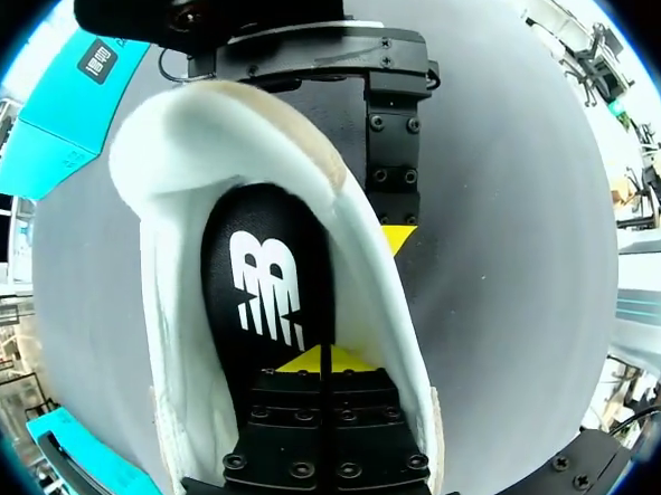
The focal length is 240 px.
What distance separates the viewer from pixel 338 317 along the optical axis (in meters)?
0.10

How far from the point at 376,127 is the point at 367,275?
5.4 cm

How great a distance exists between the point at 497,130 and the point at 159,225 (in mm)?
233

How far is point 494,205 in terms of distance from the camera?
5.54 inches

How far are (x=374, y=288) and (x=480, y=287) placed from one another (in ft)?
0.38

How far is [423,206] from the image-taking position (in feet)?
0.46

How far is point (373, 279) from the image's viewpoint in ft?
0.21

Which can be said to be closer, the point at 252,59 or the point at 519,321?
the point at 252,59

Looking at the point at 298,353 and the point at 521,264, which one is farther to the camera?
the point at 521,264

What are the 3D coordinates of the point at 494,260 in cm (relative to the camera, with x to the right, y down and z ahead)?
(11.6, 0.8, 13.8)

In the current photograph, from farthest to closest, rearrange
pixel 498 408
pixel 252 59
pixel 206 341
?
pixel 498 408, pixel 206 341, pixel 252 59

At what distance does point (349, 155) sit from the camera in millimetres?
145

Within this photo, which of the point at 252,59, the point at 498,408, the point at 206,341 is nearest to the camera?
the point at 252,59

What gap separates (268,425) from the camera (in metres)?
0.06

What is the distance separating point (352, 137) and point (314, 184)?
0.11 metres

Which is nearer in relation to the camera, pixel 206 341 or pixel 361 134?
pixel 206 341

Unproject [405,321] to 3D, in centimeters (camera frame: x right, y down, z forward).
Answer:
(2.3, 2.2, 6.6)

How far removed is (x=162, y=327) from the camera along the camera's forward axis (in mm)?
64

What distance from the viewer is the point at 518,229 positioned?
0.14 meters

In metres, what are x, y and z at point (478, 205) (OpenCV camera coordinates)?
(0.103, -0.031, 0.141)

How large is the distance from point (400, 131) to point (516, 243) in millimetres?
134

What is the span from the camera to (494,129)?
14.5 centimetres

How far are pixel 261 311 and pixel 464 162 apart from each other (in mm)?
162
